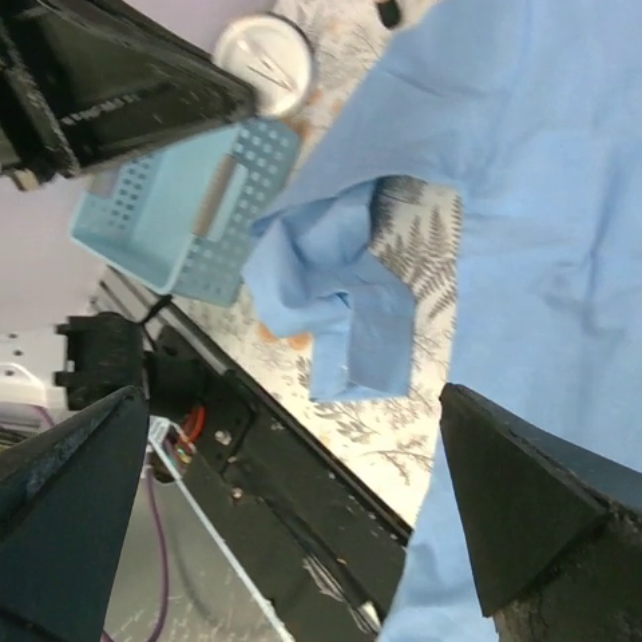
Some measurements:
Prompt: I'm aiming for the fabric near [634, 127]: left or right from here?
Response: Pretty sure it's right.

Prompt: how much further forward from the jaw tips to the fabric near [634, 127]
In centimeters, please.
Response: The fabric near [634, 127]: 24.3 cm.

